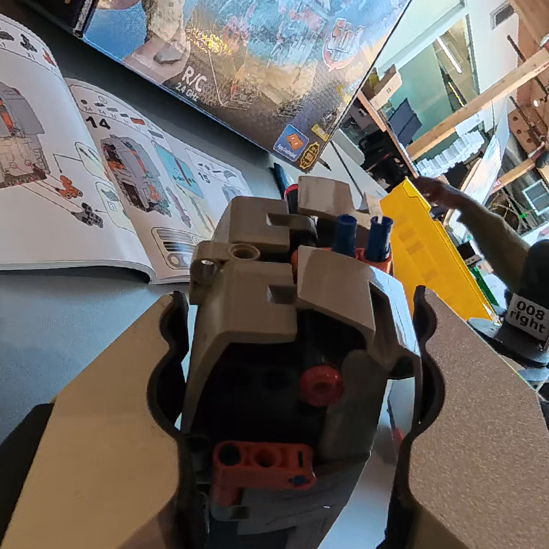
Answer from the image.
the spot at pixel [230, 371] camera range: 3.9 in
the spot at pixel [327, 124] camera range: 20.2 in
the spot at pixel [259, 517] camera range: 4.6 in
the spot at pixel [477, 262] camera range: 60.6 in
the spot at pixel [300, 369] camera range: 3.9 in
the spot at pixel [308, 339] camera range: 3.9 in
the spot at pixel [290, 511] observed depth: 4.6 in
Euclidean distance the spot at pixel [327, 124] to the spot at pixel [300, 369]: 17.8 in
